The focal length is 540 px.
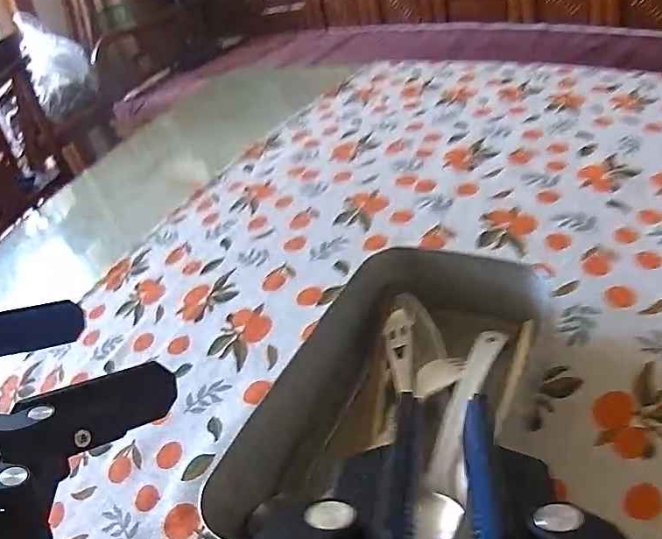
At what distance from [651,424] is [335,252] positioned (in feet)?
0.928

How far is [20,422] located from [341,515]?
0.091 metres

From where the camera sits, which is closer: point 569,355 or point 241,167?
point 569,355

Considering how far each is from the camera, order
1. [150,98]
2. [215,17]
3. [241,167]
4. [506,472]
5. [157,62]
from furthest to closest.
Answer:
[215,17] > [157,62] > [150,98] > [241,167] > [506,472]

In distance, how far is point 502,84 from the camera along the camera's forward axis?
24.96 inches

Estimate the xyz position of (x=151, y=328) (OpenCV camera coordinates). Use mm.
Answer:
(-159, 49, 452)

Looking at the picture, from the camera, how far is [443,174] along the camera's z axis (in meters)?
0.498

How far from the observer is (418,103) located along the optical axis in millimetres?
653

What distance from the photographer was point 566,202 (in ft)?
1.359

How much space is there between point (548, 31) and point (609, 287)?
991mm

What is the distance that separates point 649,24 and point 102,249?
1.209 m

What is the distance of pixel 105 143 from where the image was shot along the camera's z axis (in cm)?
177.5

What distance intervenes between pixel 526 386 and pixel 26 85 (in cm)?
140.7

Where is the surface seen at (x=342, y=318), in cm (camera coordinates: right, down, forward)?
(0.7, 3.0, 32.7)

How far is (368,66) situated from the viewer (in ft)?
2.714

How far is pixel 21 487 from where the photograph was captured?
3.85 inches

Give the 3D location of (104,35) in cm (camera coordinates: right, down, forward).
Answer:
(-79.5, -76.7, 158.7)

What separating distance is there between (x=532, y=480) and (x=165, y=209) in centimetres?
59.6

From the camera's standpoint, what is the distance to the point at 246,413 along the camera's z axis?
34.5cm

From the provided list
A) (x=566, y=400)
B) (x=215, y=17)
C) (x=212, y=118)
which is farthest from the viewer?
(x=215, y=17)

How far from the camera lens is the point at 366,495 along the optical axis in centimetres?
8.7
